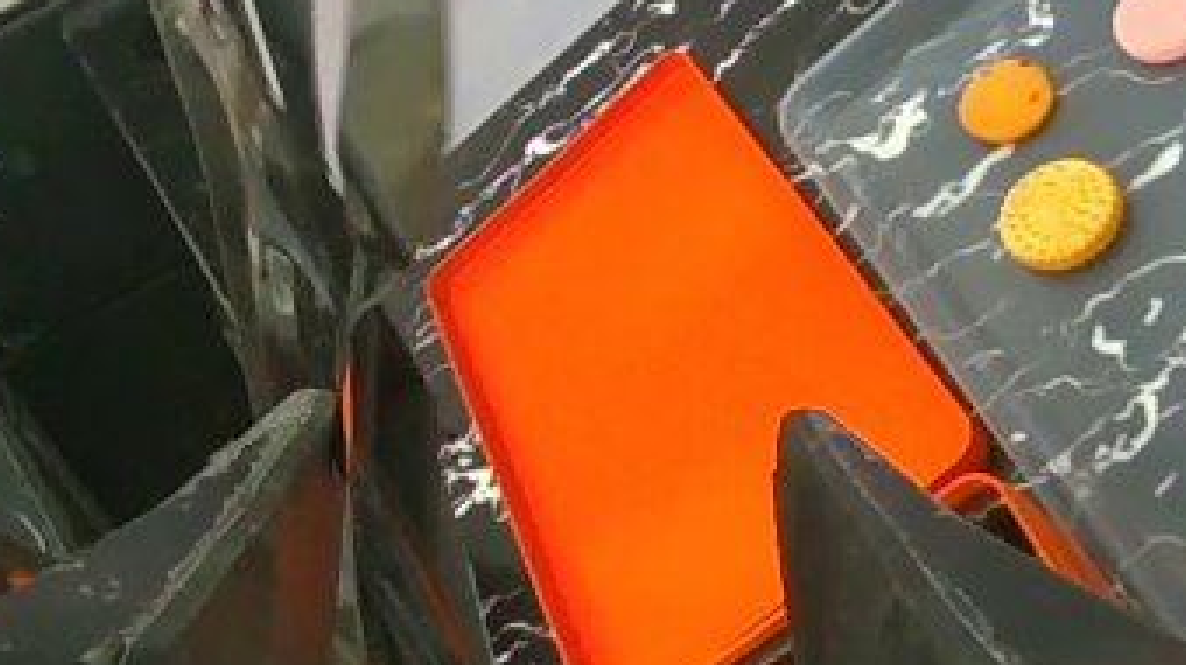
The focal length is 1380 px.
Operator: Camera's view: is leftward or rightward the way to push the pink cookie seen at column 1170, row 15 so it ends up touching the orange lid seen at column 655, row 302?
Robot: Leftward
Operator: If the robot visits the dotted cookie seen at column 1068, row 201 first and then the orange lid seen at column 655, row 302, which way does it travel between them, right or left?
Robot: Left
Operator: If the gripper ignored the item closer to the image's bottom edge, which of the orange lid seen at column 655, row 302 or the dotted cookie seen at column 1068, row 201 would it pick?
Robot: The dotted cookie
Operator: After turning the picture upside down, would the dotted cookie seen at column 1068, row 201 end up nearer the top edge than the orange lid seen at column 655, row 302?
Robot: No
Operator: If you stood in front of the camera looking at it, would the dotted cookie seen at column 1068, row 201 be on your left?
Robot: Yes
